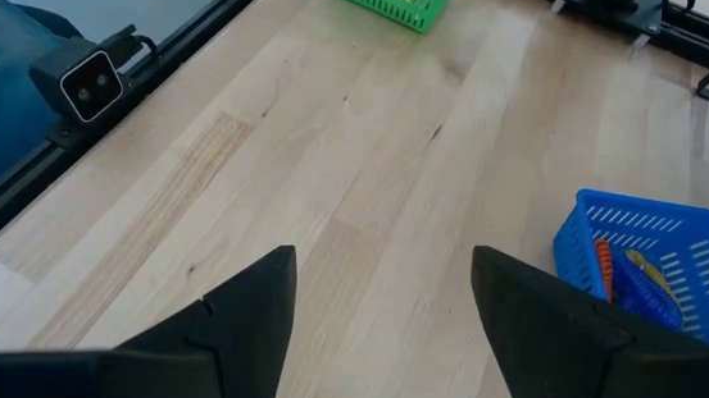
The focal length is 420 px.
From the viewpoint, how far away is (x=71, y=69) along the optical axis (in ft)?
0.913

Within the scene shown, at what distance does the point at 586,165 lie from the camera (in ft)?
1.273

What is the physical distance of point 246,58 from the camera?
0.386 metres

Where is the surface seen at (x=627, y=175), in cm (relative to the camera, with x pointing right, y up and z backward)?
(25.7, 2.2, -39.0)

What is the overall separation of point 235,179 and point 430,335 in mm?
183

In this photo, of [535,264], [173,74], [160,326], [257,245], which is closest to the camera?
[160,326]

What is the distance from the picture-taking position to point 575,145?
39.9cm

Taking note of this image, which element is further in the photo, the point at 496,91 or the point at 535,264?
the point at 496,91

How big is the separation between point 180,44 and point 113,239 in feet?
0.643

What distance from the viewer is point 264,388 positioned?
0.080m

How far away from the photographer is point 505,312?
3.49 inches

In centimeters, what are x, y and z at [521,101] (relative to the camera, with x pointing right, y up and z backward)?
(16.7, 9.8, -41.6)

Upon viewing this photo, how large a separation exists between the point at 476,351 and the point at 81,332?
0.829 feet

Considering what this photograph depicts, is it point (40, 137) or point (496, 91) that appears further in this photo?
point (496, 91)

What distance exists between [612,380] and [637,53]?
564 millimetres

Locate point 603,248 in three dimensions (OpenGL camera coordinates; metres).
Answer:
(0.170, -0.034, -0.284)

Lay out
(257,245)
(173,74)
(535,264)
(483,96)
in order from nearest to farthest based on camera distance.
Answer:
(257,245) < (535,264) < (173,74) < (483,96)

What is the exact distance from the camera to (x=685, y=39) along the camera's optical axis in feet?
1.604

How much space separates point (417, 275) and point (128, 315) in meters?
0.194

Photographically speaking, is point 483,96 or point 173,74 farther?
point 483,96

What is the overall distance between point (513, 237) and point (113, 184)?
0.309m

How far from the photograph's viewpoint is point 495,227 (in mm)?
337

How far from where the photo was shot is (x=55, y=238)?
0.905ft
